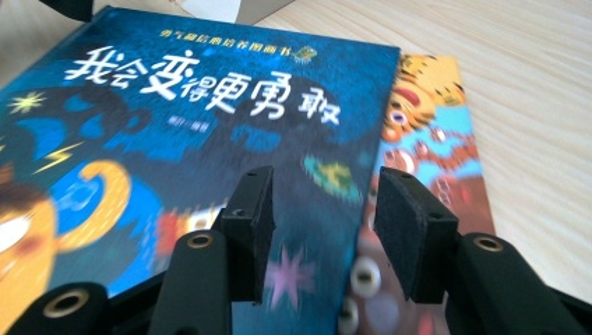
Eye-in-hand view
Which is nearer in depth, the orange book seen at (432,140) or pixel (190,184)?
Pixel (190,184)
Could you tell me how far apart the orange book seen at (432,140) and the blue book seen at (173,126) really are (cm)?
12.9 centimeters
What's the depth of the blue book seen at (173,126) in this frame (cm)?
15.3 centimeters
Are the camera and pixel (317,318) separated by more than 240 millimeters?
No
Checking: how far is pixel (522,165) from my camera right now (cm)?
17.3 centimeters
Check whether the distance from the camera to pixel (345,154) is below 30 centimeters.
Yes
